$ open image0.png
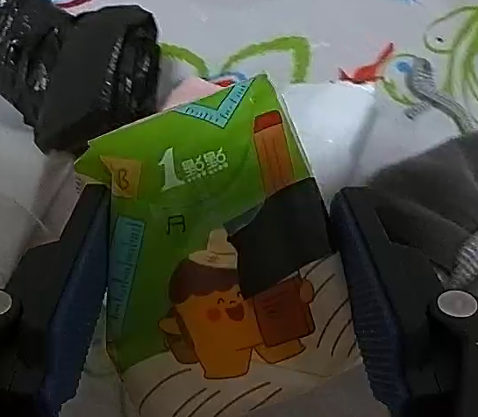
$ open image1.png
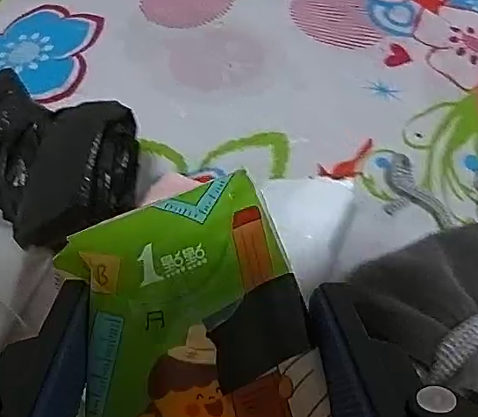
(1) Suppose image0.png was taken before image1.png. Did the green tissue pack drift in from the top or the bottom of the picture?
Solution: The top.
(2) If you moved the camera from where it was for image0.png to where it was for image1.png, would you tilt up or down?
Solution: Up.
